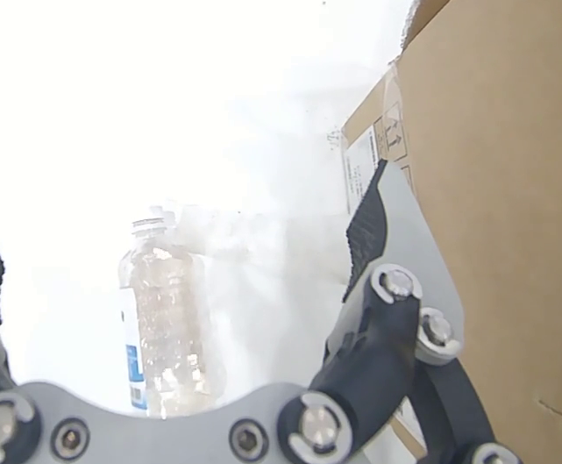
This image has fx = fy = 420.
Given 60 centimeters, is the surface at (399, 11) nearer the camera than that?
yes

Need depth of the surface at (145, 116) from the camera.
39.3 centimeters

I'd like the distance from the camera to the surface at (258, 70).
40.5 centimeters

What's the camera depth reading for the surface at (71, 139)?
38.4 centimeters

